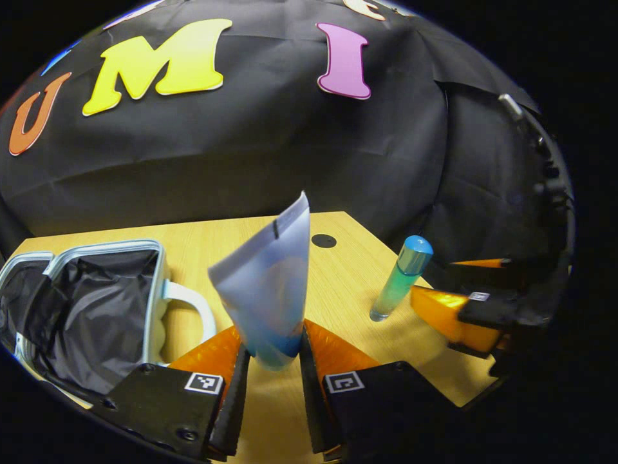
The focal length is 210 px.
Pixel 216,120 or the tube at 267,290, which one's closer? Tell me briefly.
Looks like the tube at 267,290.
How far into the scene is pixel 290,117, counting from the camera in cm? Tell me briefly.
About 38.3 centimetres.
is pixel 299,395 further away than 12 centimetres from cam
Yep.
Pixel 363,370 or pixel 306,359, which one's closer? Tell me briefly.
It looks like pixel 363,370 is nearer.
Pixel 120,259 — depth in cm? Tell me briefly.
21.6 centimetres.
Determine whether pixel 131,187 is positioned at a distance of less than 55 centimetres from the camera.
Yep.
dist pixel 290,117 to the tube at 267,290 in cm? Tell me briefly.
About 43.7 centimetres apart.
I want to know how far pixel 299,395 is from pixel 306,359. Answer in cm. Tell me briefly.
Just about 13.8 centimetres.
